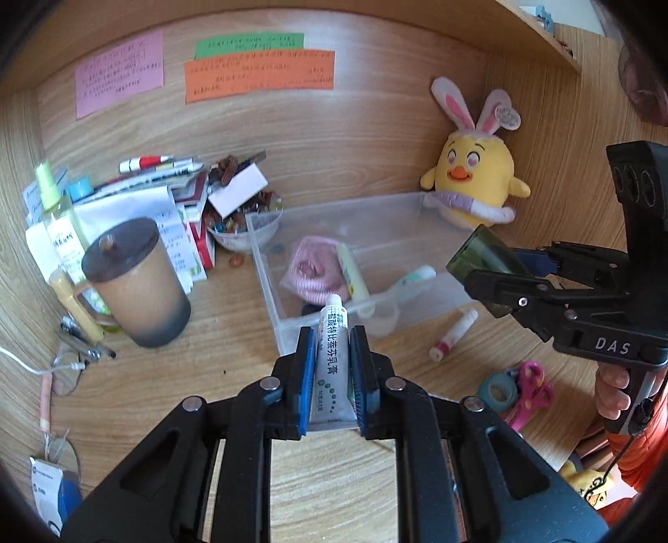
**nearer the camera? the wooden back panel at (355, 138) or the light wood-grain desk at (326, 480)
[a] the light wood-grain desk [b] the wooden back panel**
a

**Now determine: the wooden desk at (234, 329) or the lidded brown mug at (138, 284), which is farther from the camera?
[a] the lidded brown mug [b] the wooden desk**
b

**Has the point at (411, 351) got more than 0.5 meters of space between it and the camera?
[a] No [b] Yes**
a

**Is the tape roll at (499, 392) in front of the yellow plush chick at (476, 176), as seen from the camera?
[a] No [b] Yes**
b

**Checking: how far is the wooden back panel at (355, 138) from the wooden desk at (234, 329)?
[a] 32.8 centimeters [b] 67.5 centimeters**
a

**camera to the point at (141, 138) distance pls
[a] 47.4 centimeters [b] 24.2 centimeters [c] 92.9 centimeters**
b

